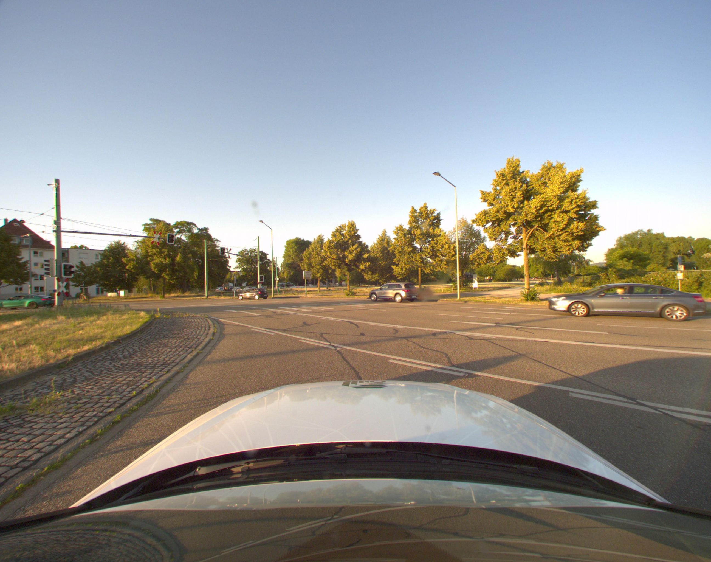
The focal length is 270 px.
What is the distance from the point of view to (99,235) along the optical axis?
1982 cm

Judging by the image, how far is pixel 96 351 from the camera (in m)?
5.70

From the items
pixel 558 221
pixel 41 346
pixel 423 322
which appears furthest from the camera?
pixel 558 221

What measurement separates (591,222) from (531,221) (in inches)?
134

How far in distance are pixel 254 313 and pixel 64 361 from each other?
1014 centimetres

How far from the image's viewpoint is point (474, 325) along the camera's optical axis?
9.42m

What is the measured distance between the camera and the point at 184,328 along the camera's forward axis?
9091mm

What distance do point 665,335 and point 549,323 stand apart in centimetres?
287

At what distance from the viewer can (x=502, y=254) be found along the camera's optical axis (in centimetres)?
2006

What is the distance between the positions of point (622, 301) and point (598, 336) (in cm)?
563

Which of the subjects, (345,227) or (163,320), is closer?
(163,320)

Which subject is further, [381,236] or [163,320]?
[381,236]

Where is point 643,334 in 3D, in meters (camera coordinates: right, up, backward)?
(7.92, -1.53, -7.44)

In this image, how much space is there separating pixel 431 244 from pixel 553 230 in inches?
410

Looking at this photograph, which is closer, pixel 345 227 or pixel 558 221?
pixel 558 221

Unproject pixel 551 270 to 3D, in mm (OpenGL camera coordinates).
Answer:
(30468, 1374, -42422)

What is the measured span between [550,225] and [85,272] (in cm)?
5570

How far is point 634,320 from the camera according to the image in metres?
10.1

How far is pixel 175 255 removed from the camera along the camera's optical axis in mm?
39542

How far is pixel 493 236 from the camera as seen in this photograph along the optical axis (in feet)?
67.7

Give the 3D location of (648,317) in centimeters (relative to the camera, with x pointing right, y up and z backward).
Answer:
(1199, -155, -1107)

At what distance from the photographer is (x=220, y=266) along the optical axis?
60.2 meters

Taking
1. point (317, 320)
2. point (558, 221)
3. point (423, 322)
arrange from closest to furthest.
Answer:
point (423, 322) → point (317, 320) → point (558, 221)
